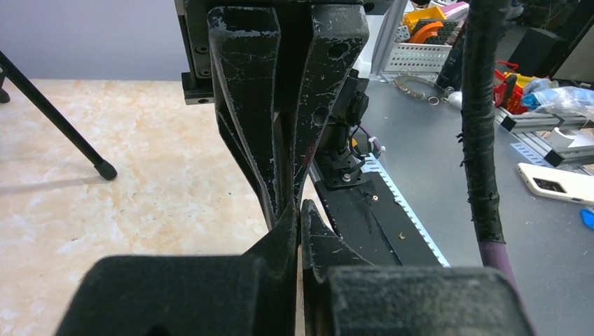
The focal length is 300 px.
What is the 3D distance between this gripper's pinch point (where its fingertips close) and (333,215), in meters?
0.282

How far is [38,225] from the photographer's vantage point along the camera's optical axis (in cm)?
34.0

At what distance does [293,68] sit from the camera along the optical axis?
0.382ft

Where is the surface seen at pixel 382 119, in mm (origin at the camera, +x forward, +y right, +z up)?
(643, 172, 103)

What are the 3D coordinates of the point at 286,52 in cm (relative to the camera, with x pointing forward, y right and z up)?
(11.3, -0.6, 4.4)

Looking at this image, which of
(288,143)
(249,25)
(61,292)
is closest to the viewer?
(249,25)

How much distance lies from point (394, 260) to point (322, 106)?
1.025ft

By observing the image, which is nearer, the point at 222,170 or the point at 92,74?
the point at 222,170

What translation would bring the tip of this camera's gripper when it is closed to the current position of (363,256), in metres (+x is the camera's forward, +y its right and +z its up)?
(0.232, 0.078, -0.093)

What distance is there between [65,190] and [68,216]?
48 mm

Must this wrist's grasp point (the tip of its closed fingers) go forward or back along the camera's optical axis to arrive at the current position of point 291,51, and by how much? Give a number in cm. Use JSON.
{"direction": "back", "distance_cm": 3.7}

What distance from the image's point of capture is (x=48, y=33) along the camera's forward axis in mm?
563

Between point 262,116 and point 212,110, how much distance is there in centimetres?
47.7

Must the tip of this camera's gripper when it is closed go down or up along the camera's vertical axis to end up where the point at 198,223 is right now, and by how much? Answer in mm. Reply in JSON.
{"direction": "down", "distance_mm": 50}

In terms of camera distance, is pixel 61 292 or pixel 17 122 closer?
pixel 61 292

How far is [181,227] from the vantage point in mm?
371

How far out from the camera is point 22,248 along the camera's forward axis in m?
0.319

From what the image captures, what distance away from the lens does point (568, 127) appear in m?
0.742

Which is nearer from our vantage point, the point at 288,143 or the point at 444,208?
the point at 288,143

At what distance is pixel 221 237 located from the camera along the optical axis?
1.212 feet

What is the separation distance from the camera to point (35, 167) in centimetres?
40.0

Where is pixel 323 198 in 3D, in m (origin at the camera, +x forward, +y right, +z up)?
(0.445, 0.031, -0.045)

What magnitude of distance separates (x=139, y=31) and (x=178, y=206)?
42.2 centimetres

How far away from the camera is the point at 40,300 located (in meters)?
0.285

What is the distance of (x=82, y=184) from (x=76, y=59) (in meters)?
0.359

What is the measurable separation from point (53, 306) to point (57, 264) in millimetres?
48

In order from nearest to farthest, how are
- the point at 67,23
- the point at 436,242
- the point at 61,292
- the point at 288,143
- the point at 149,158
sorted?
1. the point at 288,143
2. the point at 61,292
3. the point at 436,242
4. the point at 149,158
5. the point at 67,23
